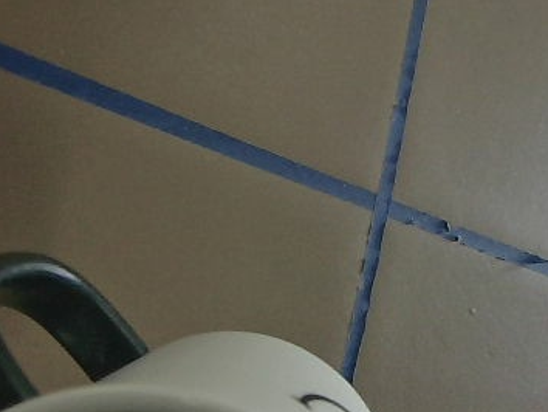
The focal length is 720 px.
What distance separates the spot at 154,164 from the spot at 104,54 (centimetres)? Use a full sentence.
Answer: Going straight from the spot at 154,164 to the spot at 104,54 covers 5.2 cm.
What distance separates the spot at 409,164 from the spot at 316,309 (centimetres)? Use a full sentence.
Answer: Going straight from the spot at 409,164 to the spot at 316,309 covers 10.0 cm.
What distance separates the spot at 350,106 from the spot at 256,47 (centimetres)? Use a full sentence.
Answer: Going straight from the spot at 350,106 to the spot at 256,47 covers 6.2 cm.
